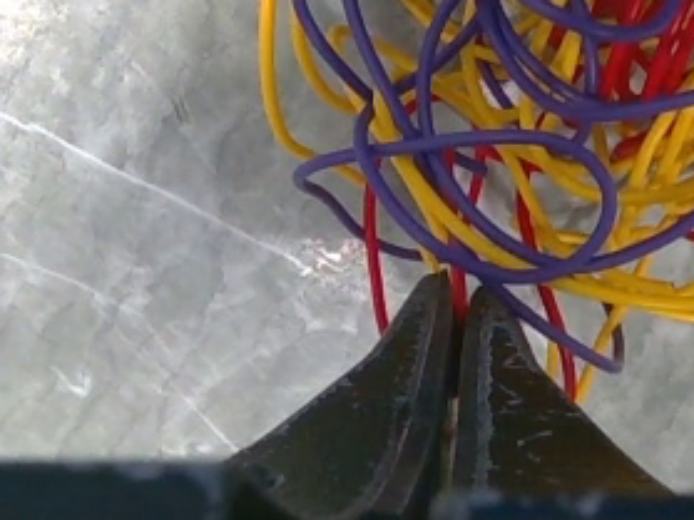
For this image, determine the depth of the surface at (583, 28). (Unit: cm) The surface at (583, 28) sits about 12 cm away.
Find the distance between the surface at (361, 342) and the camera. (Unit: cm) The surface at (361, 342) sits about 19 cm away.
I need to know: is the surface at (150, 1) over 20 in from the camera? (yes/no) No.
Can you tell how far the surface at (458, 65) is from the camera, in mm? Roughly 149 mm from the viewpoint.
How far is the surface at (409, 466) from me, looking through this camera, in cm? Estimated at 8 cm.
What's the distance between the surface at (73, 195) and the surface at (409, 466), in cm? Roughly 11 cm.
